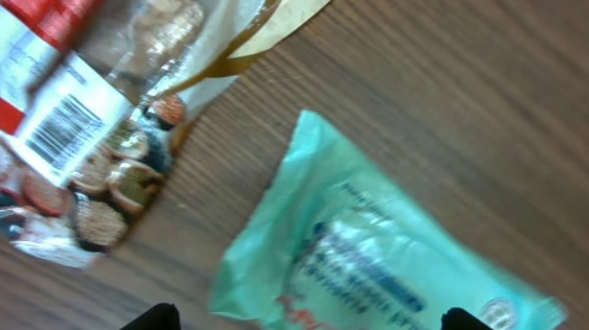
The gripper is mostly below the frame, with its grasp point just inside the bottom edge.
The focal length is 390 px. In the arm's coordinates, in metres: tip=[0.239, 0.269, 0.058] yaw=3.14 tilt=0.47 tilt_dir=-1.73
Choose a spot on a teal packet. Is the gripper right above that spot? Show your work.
Teal packet: pixel (345, 269)
Where the gripper would land: (302, 279)
Error right in the image ≈ 0.017 m
Error up in the image ≈ 0.004 m
Image right, in the arm's axes = (cos(yaw), sin(yaw)) = (cos(3.14), sin(3.14)) = (-1.000, 0.002)
Image up, in the arm's axes = (-sin(yaw), cos(yaw)) = (-0.002, -1.000)
Move = error right × image right + error up × image up = 0.017 × (-1.000, 0.002) + 0.004 × (-0.002, -1.000) = (-0.017, -0.004) m
New position = tip + move = (0.239, 0.269) + (-0.017, -0.004) = (0.222, 0.265) m
Distance to move = √((-0.017)² + (-0.004)²) = 0.017 m
Lined up (within 0.02 m)? 0.017 < 0.02, so yes
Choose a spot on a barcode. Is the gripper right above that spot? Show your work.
Barcode: pixel (67, 130)
Where the gripper would land: (302, 279)
Error right in the image ≈ -0.080 m
Error up in the image ≈ 0.054 m
Image right, in the arm's axes = (cos(yaw), sin(yaw)) = (cos(3.14), sin(3.14)) = (-1.000, 0.002)
Image up, in the arm's axes = (-sin(yaw), cos(yaw)) = (-0.002, -1.000)
Move = error right × image right + error up × image up = -0.080 × (-1.000, 0.002) + 0.054 × (-0.002, -1.000) = (0.080, -0.054) m
New position = tip + move = (0.239, 0.269) + (0.080, -0.054) = (0.319, 0.215) m
Distance to move = √(0.080² + (-0.054)²) = 0.097 m
Lined up (within 0.02 m)? 0.097 ≥ 0.02, so no
